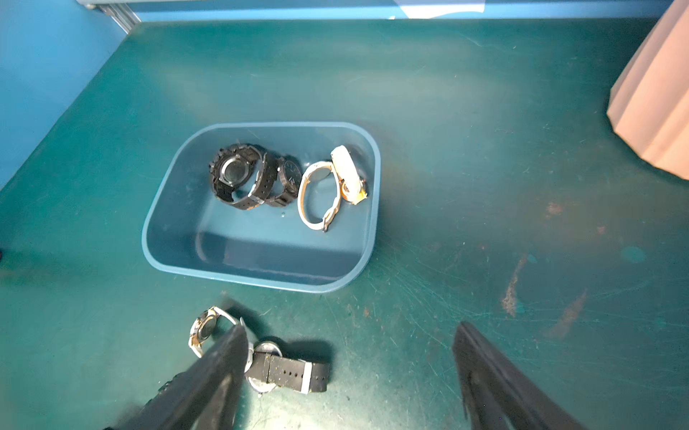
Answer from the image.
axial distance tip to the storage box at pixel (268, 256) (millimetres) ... 170
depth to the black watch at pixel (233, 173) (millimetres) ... 305
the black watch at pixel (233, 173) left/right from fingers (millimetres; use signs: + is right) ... -140
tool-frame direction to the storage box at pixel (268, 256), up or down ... down
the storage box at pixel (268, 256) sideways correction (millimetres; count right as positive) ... -91
